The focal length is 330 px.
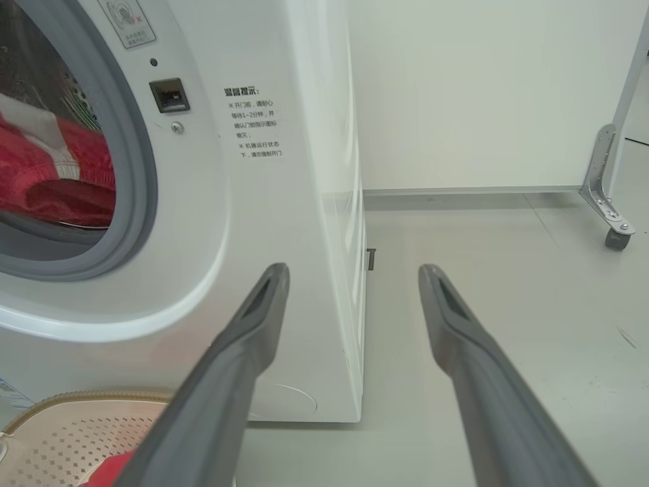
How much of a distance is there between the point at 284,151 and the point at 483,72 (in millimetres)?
632

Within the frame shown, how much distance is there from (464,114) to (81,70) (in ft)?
2.326

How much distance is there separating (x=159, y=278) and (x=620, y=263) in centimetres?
84.9

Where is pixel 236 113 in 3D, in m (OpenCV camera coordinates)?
(-0.053, -0.079, 0.203)

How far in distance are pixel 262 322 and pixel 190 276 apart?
26.5cm

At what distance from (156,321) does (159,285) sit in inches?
1.77

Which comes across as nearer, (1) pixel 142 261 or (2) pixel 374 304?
(1) pixel 142 261

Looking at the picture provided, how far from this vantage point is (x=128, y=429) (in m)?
0.436

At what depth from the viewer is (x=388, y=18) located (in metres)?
0.624

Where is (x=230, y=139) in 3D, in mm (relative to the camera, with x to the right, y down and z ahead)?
(-60, -66, 213)

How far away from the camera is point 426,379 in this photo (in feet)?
1.704

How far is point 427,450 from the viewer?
0.437 meters

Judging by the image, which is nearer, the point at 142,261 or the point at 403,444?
the point at 142,261

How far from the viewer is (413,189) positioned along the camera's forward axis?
86.7 centimetres

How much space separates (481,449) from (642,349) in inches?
26.45

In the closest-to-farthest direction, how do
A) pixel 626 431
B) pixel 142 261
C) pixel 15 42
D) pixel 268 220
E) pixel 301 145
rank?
1. pixel 301 145
2. pixel 268 220
3. pixel 142 261
4. pixel 626 431
5. pixel 15 42

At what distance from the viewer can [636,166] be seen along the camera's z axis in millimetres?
967

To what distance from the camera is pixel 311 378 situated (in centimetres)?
38.5

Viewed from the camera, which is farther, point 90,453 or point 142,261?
point 90,453

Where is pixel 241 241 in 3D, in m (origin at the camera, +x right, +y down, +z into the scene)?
(-0.065, -0.002, 0.265)

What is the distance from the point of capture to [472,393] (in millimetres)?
68

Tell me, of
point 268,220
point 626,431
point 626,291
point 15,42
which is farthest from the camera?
point 626,291

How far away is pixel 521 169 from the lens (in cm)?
78.1
